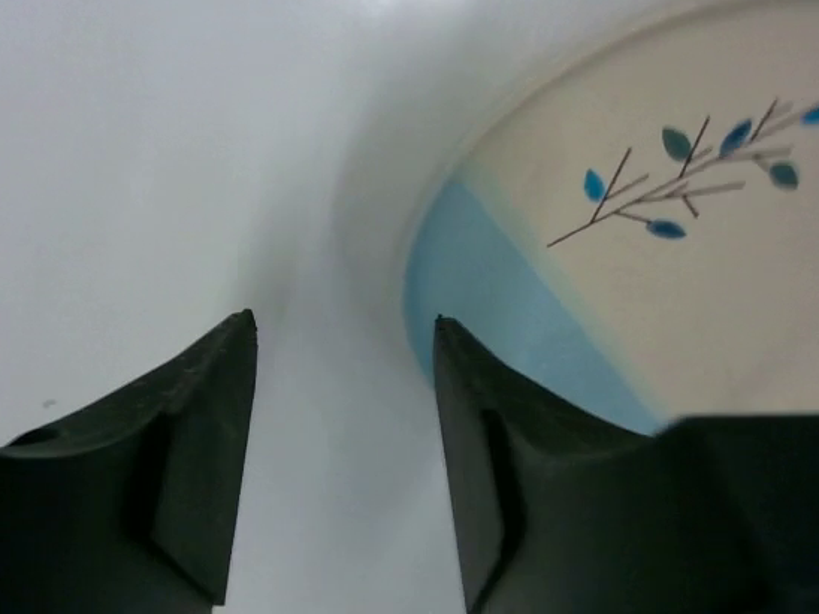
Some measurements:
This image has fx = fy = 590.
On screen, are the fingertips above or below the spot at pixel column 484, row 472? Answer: above
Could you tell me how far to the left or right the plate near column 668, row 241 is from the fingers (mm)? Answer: right by 124
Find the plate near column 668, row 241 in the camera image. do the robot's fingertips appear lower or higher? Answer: lower
